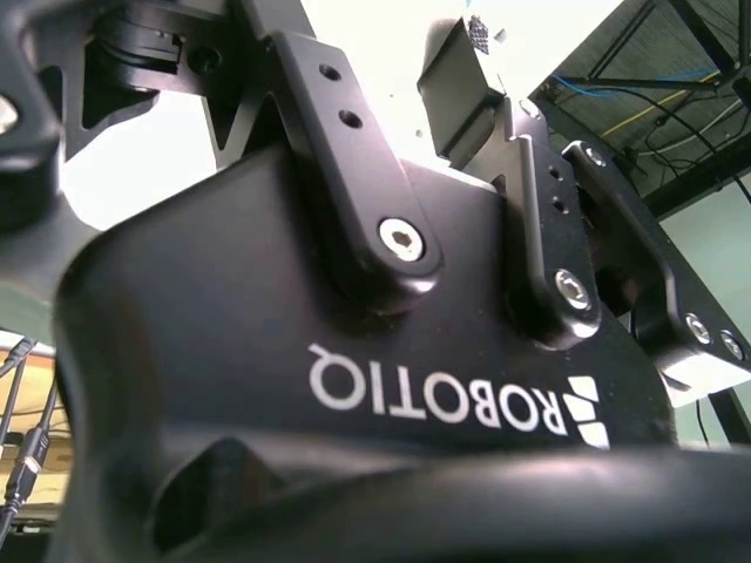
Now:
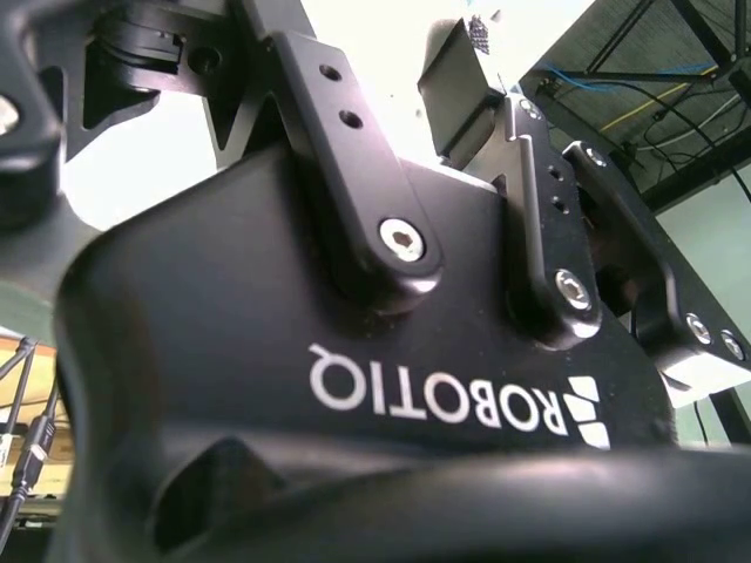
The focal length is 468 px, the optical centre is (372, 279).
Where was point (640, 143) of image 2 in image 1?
[641, 148]
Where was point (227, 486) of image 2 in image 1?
on the gripper
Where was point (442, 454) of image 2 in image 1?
on the gripper
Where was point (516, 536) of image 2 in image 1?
on the gripper
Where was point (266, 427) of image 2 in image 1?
on the gripper
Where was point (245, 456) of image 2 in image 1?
on the gripper
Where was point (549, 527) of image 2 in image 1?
on the gripper
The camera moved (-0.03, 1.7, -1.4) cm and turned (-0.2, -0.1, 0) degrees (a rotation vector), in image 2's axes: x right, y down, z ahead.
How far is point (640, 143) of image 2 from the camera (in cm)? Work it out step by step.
Match in image 1: (641, 148)
Lens distortion: small
Without the rotation = (641, 148) rotated by (0.2, 0.1, 0) degrees = (642, 146)
Parallax in y = 146 - 143 = 3 px, too small to triangulate
Estimated depth: about 149.7 cm
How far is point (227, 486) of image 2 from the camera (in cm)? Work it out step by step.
Match in image 1: it moves with the camera, so can't triangulate
Estimated depth: about 5.2 cm
